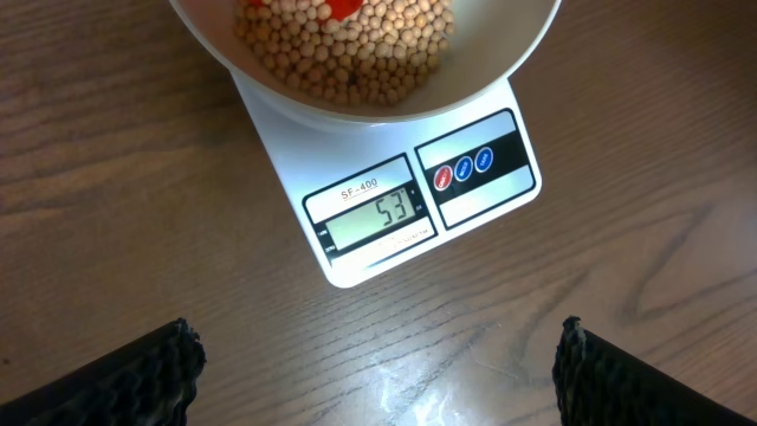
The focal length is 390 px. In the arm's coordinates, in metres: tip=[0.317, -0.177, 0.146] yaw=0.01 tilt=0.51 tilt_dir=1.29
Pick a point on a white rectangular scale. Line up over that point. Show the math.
White rectangular scale: pixel (395, 185)
Going straight down, the gripper lands at: (343, 275)
Gap right in the picture ≈ 0.031 m
Gap up in the picture ≈ 0.054 m
Picture right, in the arm's axes = (cos(yaw), sin(yaw)) = (cos(0.01), sin(0.01)) = (1.000, 0.010)
Picture up, in the arm's axes = (-sin(yaw), cos(yaw)) = (-0.010, 1.000)
Move = gap right × picture right + gap up × picture up = 0.031 × (1.000, 0.010) + 0.054 × (-0.010, 1.000) = (0.030, 0.054) m
Target = tip + move = (0.317, -0.177) + (0.030, 0.054) = (0.347, -0.123) m
Distance to move = √(0.030² + 0.054²) = 0.062 m
Lined up already (within 0.02 m)? 0.062 ≥ 0.02, so no
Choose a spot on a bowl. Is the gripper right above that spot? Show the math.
Bowl: pixel (500, 25)
Going straight down, the gripper lands at: (343, 275)
Gap right in the picture ≈ 0.070 m
Gap up in the picture ≈ 0.126 m
Picture right, in the arm's axes = (cos(yaw), sin(yaw)) = (cos(0.01), sin(0.01)) = (1.000, 0.010)
Picture up, in the arm's axes = (-sin(yaw), cos(yaw)) = (-0.010, 1.000)
Move = gap right × picture right + gap up × picture up = 0.070 × (1.000, 0.010) + 0.126 × (-0.010, 1.000) = (0.069, 0.127) m
Target = tip + move = (0.317, -0.177) + (0.069, 0.127) = (0.386, -0.050) m
Distance to move = √(0.069² + 0.127²) = 0.145 m
Lined up (within 0.02 m)? 0.145 ≥ 0.02, so no
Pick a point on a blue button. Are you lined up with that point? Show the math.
Blue button: pixel (485, 157)
Going straight down, the gripper lands at: (343, 275)
Gap right in the picture ≈ 0.088 m
Gap up in the picture ≈ 0.072 m
Picture right, in the arm's axes = (cos(yaw), sin(yaw)) = (cos(0.01), sin(0.01)) = (1.000, 0.010)
Picture up, in the arm's axes = (-sin(yaw), cos(yaw)) = (-0.010, 1.000)
Move = gap right × picture right + gap up × picture up = 0.088 × (1.000, 0.010) + 0.072 × (-0.010, 1.000) = (0.087, 0.073) m
Target = tip + move = (0.317, -0.177) + (0.087, 0.073) = (0.404, -0.104) m
Distance to move = √(0.087² + 0.073²) = 0.114 m
Lined up (within 0.02 m)? 0.114 ≥ 0.02, so no
